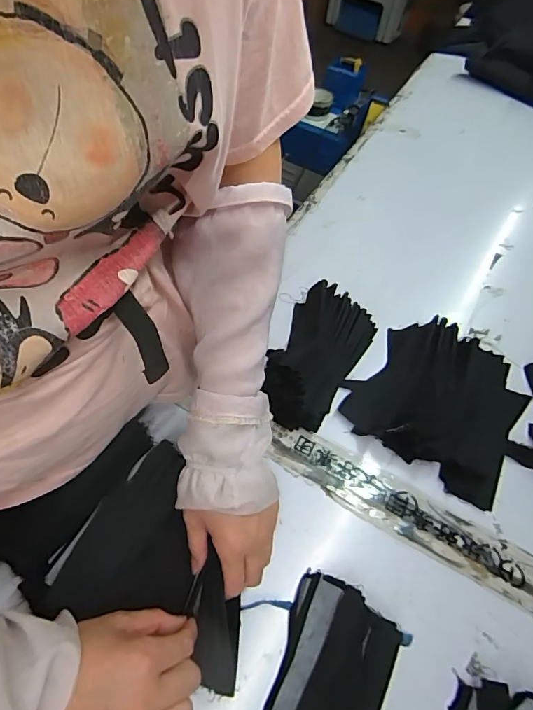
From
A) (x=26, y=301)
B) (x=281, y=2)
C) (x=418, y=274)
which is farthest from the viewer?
(x=418, y=274)

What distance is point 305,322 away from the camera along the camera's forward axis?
0.63 metres

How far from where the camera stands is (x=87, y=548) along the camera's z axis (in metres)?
0.41

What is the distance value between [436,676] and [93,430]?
41.3 centimetres

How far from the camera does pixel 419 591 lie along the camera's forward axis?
477 mm

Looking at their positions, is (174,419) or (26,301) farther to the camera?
(174,419)

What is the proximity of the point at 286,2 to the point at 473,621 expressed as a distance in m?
0.59

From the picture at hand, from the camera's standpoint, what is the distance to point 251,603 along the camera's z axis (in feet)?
1.49

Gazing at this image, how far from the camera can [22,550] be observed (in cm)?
42.9

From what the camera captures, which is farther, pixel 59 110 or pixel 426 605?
pixel 426 605

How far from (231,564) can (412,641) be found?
211 millimetres

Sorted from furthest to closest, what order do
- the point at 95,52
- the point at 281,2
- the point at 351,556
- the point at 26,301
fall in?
the point at 351,556 → the point at 281,2 → the point at 26,301 → the point at 95,52

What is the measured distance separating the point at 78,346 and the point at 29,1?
0.21 metres

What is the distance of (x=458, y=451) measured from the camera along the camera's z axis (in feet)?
1.78

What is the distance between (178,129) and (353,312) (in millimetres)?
429

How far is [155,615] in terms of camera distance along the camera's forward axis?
1.254 ft

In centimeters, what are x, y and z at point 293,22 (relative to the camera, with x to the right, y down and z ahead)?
(1.8, -23.8, 30.0)

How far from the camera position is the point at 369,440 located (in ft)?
1.85

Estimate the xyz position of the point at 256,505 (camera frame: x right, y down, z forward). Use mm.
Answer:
(-11, 137, 393)

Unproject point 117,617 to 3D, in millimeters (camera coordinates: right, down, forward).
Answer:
(-129, 224, 361)

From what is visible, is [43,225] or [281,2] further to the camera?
[281,2]

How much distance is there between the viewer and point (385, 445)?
56.8 cm

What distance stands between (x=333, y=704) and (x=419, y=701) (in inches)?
3.80
